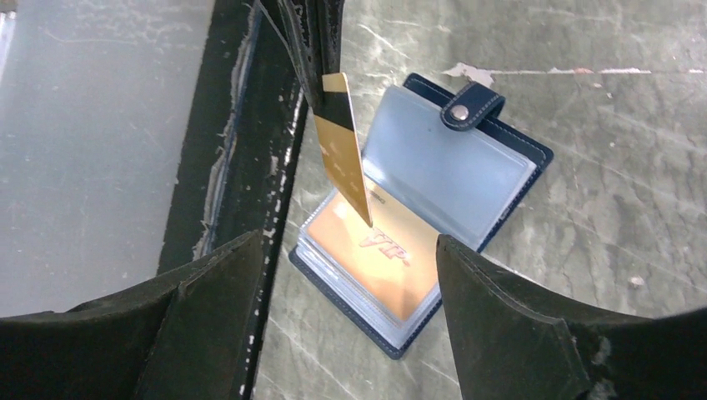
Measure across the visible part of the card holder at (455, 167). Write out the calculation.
True span: about 16.3 cm
Edges: (333, 301), (493, 92)
Apparent span = sqrt((493 - 333)^2 + (301 - 92)^2) = 263 px
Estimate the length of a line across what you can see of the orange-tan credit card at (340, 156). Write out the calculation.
True span: about 5.7 cm
Edges: (326, 74), (349, 203)
Apparent span = sqrt((349 - 326)^2 + (203 - 74)^2) = 131 px
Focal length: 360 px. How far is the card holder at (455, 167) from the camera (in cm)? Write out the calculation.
Distance = focal length * true span / apparent span = 360 * 16.3 / 263 = 22.3 cm
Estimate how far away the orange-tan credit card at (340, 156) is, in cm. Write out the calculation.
Distance = focal length * true span / apparent span = 360 * 5.7 / 131 = 15.7 cm
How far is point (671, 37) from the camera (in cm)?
19.8
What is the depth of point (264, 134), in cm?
29.9
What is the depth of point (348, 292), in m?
0.228
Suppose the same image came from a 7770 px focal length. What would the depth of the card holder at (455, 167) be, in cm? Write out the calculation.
Distance = focal length * true span / apparent span = 7770 * 16.3 / 263 = 481.6 cm
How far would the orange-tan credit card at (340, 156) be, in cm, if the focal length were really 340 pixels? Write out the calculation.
Distance = focal length * true span / apparent span = 340 * 5.7 / 131 = 14.8 cm
